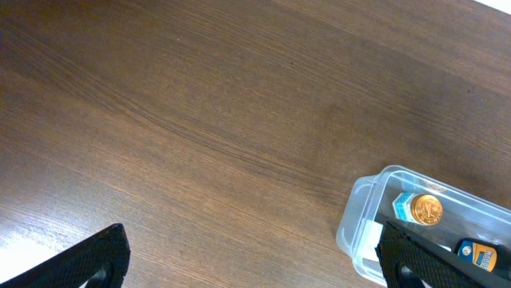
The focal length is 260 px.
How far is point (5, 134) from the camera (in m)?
0.39
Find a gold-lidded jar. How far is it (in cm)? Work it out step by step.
Position in the image: (426, 208)
Edges: (410, 210), (442, 210)
Apparent size = 442 - 410 = 32 px
True size ≈ 4.2 cm
Distance from the camera = focal length * true size / apparent size = 260 * 4.2 / 32 = 34.1 cm
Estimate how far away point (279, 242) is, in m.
0.38
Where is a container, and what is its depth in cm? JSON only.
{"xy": [476, 219], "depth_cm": 39.6}
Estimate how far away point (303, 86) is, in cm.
41.6
